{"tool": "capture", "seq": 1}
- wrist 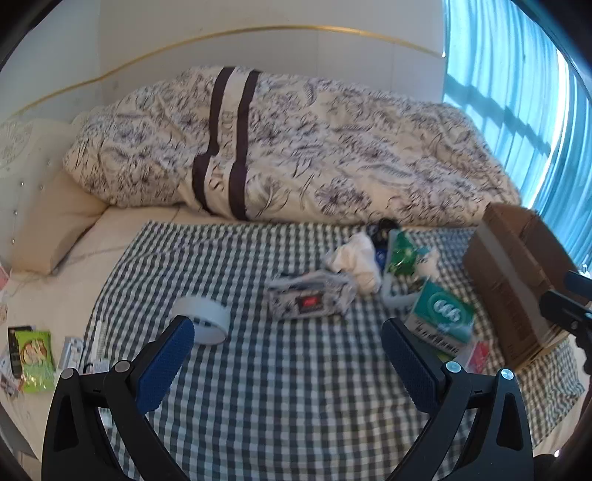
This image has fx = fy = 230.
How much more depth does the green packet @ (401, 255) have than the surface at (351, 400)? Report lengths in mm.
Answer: 120 millimetres
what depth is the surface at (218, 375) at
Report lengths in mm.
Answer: 263 millimetres
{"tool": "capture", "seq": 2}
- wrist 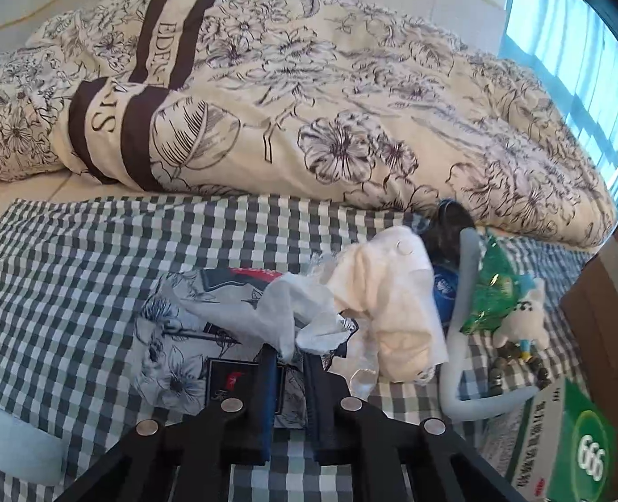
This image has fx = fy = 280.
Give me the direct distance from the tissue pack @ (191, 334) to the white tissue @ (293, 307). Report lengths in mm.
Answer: 51 millimetres
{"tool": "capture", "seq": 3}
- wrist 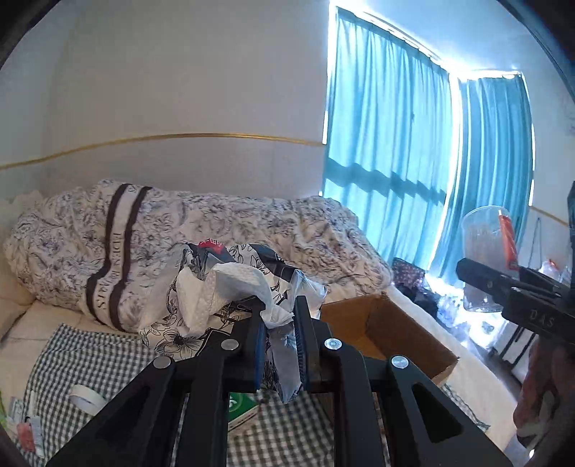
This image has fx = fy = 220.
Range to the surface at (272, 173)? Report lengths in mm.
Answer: 1278 millimetres
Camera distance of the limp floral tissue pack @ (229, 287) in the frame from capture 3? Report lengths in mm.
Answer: 109 millimetres
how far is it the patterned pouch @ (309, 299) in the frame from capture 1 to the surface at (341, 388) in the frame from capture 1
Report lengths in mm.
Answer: 135 millimetres
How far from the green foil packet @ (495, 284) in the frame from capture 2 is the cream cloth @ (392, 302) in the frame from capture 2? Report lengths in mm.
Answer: 92 millimetres
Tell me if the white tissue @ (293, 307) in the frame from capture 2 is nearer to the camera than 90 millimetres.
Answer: no
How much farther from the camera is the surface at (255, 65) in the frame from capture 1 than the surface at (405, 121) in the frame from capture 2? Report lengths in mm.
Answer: 568 millimetres
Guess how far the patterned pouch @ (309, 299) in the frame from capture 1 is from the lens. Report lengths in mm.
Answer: 323 millimetres
